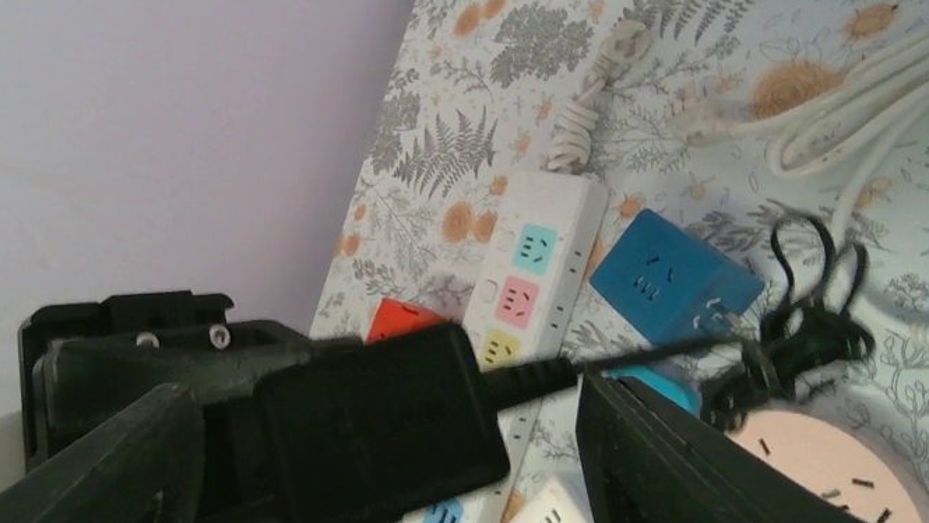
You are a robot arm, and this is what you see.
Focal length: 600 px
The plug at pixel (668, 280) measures 3.0 in across.
